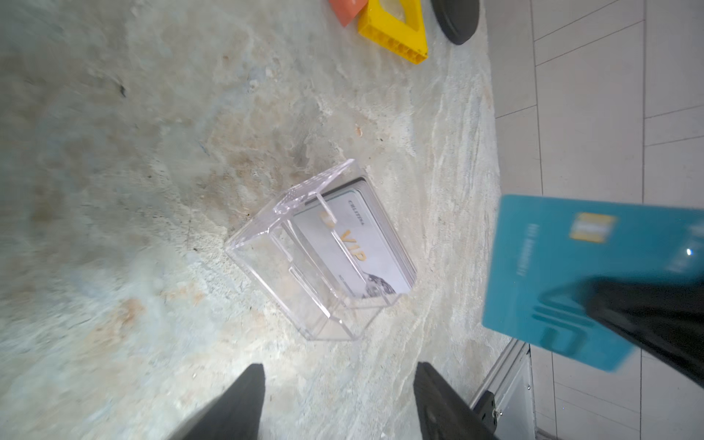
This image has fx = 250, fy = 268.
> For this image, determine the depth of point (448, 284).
35.0 cm or so.
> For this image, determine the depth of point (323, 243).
18.1 cm or so.
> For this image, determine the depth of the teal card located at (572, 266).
12.9 cm or so.
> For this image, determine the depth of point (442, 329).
34.3 cm or so.
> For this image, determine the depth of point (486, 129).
42.8 cm or so.
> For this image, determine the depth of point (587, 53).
38.5 cm or so.
